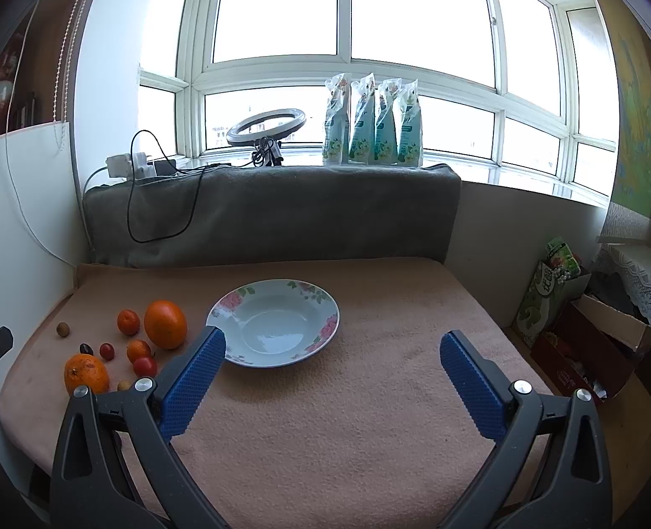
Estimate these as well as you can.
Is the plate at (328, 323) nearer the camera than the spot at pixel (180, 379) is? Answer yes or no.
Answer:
no
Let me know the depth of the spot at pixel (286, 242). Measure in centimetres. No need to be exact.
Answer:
From the look of it, the spot at pixel (286, 242) is 47 cm from the camera.
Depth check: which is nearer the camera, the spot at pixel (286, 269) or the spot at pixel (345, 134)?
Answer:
Looking at the spot at pixel (286, 269) and the spot at pixel (345, 134), the camera sits closer to the spot at pixel (286, 269).
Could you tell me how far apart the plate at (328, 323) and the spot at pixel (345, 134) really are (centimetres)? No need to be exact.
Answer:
The direct distance between the plate at (328, 323) and the spot at pixel (345, 134) works out to 44 cm.
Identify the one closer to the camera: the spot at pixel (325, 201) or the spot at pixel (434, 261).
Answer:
The nearer to the camera, of the spot at pixel (325, 201) and the spot at pixel (434, 261), is the spot at pixel (325, 201).
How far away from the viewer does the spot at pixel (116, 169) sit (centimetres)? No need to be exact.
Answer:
The z-distance from the camera to the spot at pixel (116, 169) is 41 cm.
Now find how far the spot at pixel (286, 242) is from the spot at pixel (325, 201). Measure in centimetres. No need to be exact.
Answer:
Going straight from the spot at pixel (325, 201) to the spot at pixel (286, 242) covers 10 cm.
